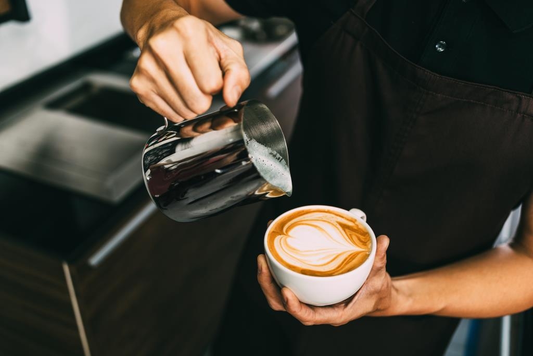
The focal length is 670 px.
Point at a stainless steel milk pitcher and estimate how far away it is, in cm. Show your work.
Pixel: (217, 161)
Opposite edges: (144, 182), (285, 142)
Size in pixels = sqrt((285 - 144)^2 + (182 - 142)^2) = 147 px
Real size ≈ 12.0 cm
Depth = focal length * real size / size in pixels = 670 * 12.0 / 147 = 54.7 cm
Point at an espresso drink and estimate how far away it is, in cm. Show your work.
Pixel: (319, 242)
Opposite edges: (267, 238), (370, 245)
Size in pixels = sqrt((370 - 267)^2 + (245 - 238)^2) = 103 px
Real size ≈ 9.5 cm
Depth = focal length * real size / size in pixels = 670 * 9.5 / 103 = 61.8 cm
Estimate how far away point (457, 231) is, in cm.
70.5
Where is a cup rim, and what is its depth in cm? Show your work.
Pixel: (318, 277)
Opposite edges: (264, 245), (376, 243)
Size in pixels = sqrt((376 - 264)^2 + (245 - 243)^2) = 112 px
Real size ≈ 9.7 cm
Depth = focal length * real size / size in pixels = 670 * 9.7 / 112 = 58.0 cm
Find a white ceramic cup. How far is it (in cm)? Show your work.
Pixel: (327, 283)
Opposite edges: (276, 282), (375, 255)
Size in pixels = sqrt((375 - 276)^2 + (282 - 255)^2) = 103 px
Real size ≈ 8.8 cm
Depth = focal length * real size / size in pixels = 670 * 8.8 / 103 = 57.2 cm
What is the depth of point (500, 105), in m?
0.628
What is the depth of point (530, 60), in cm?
61.8
